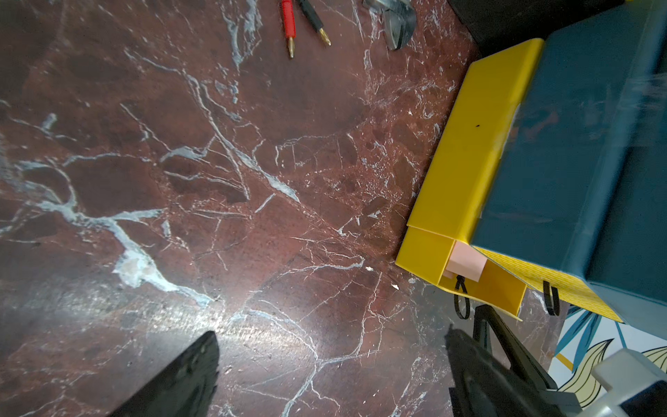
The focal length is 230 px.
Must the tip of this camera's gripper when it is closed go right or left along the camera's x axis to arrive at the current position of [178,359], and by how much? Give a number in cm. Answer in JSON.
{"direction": "left", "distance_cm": 5.1}

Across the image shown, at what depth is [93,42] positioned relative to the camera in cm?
13.6

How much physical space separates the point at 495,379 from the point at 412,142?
0.767 feet

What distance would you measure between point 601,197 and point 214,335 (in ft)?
0.768

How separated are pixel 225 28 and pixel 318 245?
0.176 meters

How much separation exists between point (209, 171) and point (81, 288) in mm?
103

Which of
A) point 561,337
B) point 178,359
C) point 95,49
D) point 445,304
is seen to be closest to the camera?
point 178,359

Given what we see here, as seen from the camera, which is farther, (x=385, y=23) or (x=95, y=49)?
(x=385, y=23)

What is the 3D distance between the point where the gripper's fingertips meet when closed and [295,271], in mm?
127

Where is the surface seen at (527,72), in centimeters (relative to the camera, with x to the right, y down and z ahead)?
(18.4, -11.9, 21.9)

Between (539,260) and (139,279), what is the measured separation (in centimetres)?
27.7

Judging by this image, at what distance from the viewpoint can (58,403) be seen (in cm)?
15.0

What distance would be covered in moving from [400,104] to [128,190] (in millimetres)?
247

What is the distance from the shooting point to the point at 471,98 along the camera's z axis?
0.856 feet

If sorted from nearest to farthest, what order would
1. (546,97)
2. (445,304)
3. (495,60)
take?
(546,97)
(495,60)
(445,304)

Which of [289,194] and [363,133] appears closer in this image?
[289,194]

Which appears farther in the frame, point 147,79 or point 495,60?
point 495,60

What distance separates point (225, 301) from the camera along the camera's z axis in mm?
191

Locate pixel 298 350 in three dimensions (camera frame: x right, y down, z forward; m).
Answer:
(-0.034, 0.132, 0.230)

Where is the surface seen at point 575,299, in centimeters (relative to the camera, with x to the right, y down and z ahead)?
(23.9, 8.4, 22.9)

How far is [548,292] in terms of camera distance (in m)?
0.216

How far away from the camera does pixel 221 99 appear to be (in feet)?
0.559

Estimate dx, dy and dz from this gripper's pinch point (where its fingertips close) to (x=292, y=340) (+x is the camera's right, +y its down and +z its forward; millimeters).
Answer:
(-39, 69, 130)

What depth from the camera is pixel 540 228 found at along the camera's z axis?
0.550 feet

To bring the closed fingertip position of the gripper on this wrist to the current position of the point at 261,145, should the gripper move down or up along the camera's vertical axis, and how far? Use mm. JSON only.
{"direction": "up", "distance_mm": 97}

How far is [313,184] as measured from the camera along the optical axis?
0.704 ft

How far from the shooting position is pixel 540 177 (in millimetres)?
181
